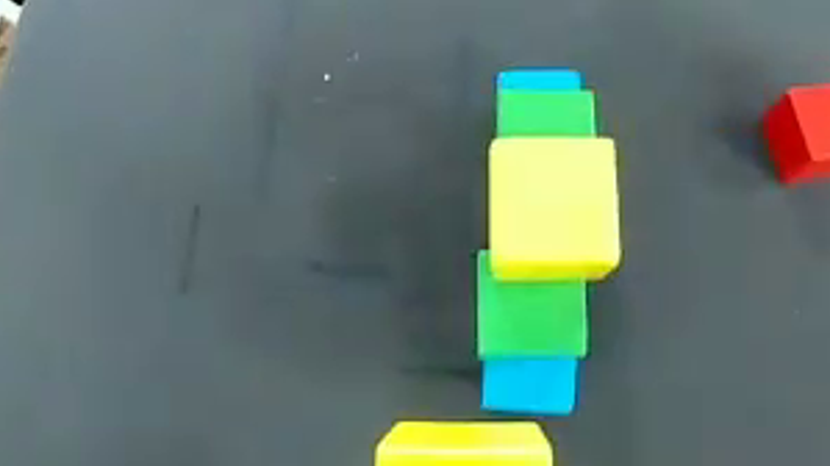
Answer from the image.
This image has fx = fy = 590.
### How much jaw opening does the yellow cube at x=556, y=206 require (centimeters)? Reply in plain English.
About 3.1 cm.

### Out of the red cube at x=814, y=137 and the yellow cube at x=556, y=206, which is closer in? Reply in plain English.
The yellow cube, by the look of it.

